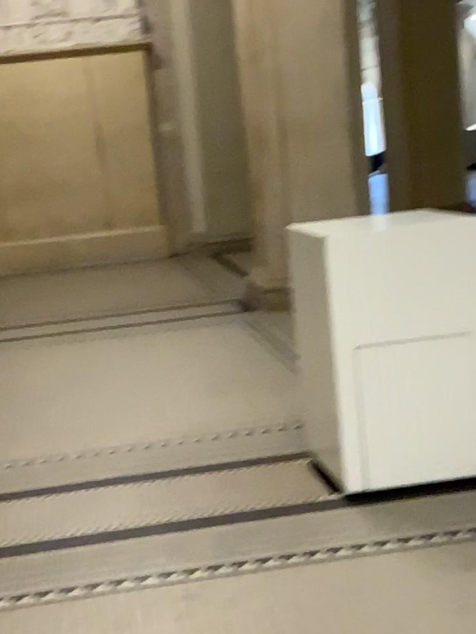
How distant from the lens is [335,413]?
3894mm

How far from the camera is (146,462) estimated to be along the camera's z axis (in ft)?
14.9

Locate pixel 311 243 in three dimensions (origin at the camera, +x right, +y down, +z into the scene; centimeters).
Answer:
(27, -27, 384)

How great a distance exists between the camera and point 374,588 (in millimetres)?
3163

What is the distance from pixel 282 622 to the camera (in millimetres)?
3000

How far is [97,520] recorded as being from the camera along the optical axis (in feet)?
12.8

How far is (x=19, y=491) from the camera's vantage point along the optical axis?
428 centimetres

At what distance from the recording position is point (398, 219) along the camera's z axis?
3856mm

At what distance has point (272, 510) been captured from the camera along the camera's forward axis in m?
3.88

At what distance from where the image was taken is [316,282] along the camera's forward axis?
3.85m
